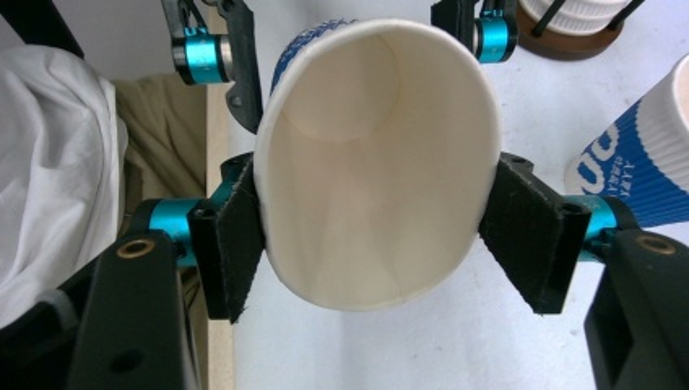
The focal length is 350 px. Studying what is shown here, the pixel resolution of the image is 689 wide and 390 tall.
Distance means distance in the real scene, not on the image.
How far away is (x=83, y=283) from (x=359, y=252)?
80 millimetres

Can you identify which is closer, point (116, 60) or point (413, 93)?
point (413, 93)

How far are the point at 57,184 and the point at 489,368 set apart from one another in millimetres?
306

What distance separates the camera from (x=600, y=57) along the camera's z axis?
11.04 inches

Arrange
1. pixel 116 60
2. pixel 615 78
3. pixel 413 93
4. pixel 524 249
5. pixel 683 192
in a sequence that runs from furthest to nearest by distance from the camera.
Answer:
1. pixel 116 60
2. pixel 615 78
3. pixel 683 192
4. pixel 413 93
5. pixel 524 249

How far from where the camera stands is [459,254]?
11.1 centimetres

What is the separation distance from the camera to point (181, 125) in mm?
333

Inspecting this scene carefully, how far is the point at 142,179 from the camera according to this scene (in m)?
0.30

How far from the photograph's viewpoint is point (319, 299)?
10.5cm

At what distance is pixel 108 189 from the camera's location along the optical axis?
27.7cm

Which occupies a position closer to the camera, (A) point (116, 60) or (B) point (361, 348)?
(B) point (361, 348)

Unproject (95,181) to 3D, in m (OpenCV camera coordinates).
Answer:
(-0.190, -0.011, 0.268)

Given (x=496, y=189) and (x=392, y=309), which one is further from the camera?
(x=392, y=309)

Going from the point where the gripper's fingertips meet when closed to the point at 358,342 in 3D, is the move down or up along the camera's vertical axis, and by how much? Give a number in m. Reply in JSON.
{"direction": "down", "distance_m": 0.073}

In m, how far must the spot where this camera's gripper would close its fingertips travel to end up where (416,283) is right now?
0.03

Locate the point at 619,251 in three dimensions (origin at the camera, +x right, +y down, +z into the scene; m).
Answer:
(0.053, 0.011, 0.068)

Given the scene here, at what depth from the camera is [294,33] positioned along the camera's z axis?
268 millimetres

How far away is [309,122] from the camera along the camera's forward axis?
15.9 centimetres

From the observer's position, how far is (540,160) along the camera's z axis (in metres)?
0.24

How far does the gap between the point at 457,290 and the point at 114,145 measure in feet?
0.92

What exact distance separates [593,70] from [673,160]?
5.94 inches

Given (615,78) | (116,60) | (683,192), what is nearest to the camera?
(683,192)

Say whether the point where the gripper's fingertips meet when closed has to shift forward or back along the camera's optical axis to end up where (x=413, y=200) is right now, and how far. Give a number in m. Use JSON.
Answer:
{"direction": "forward", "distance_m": 0.020}

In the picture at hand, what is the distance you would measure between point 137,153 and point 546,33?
35.2cm

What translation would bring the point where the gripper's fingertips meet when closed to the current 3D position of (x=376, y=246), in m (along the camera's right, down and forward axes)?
(0.003, 0.010, 0.016)

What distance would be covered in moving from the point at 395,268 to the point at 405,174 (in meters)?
0.04

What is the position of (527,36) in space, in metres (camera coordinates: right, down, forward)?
(0.142, -0.122, 0.270)
